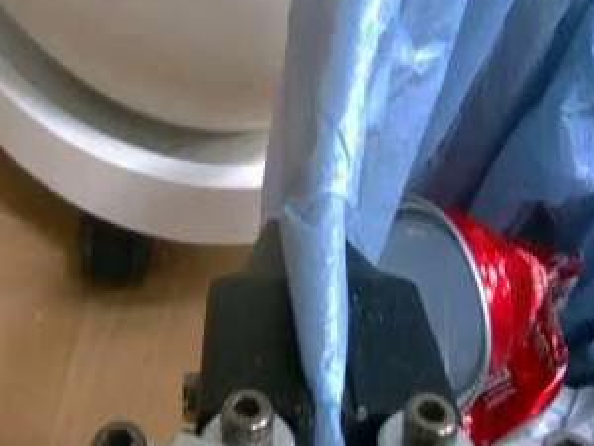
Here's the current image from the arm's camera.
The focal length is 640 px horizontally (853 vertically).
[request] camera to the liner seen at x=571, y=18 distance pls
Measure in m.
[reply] 0.198 m
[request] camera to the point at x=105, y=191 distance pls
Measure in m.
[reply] 0.398 m
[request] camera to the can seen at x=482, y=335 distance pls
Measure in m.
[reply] 0.186 m
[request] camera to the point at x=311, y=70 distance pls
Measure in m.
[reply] 0.111 m
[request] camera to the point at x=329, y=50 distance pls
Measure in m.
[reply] 0.108 m
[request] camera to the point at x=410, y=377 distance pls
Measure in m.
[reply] 0.101 m
